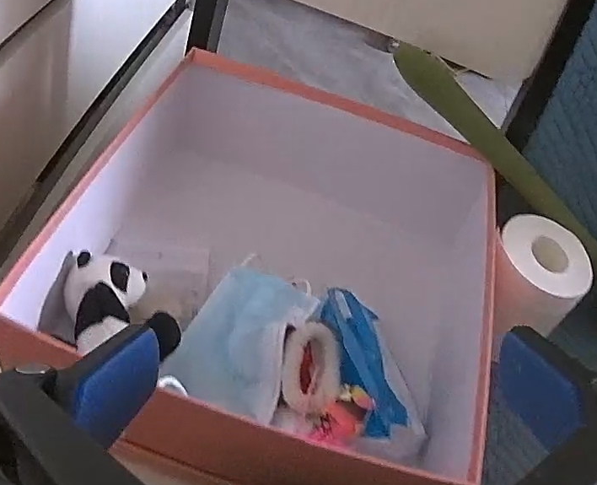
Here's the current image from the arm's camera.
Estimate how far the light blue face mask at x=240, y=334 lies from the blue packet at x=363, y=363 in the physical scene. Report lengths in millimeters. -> 93 mm
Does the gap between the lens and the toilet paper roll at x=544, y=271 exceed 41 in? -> no
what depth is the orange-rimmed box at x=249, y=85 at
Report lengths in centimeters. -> 58.9 cm
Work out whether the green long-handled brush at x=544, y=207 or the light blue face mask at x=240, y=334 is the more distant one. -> the green long-handled brush
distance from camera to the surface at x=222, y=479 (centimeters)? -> 41.1 cm
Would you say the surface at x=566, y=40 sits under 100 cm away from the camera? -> yes
